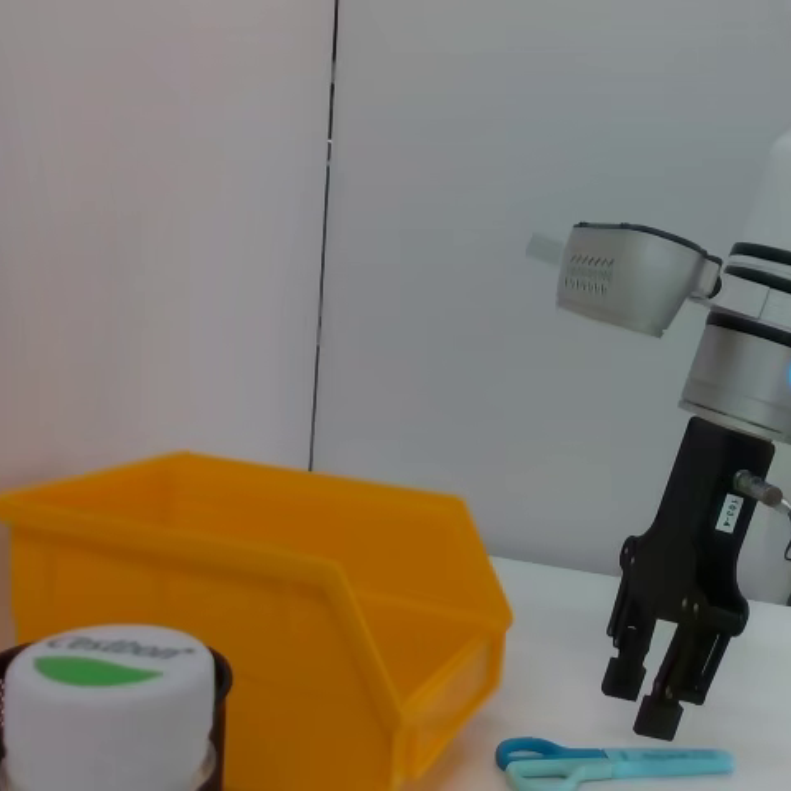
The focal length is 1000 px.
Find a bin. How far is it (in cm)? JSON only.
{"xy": [350, 600], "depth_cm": 40.5}
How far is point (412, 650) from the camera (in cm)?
54.0
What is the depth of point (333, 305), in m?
0.881
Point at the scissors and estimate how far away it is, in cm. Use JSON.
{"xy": [533, 762], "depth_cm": 49.2}
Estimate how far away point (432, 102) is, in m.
0.838
